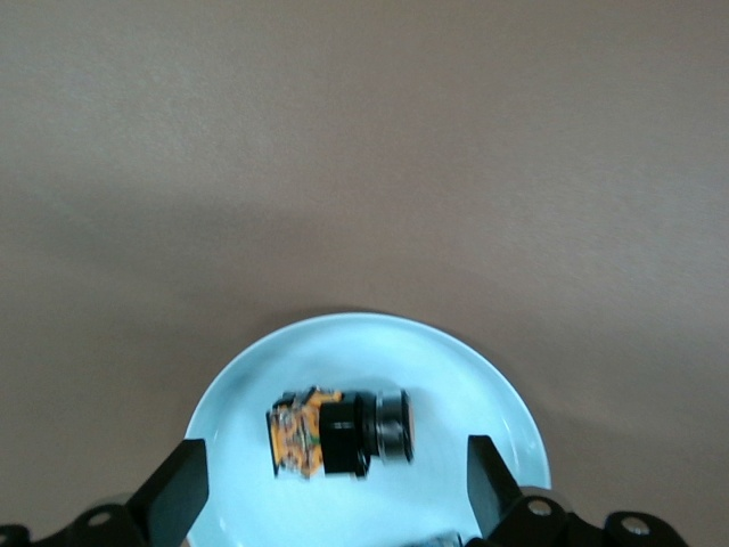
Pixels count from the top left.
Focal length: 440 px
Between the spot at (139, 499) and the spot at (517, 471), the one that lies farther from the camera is the spot at (517, 471).
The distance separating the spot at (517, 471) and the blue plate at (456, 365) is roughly 6.5 cm.
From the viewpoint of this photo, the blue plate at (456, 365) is 22.3 cm away.
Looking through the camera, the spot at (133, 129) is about 22.6 cm away.
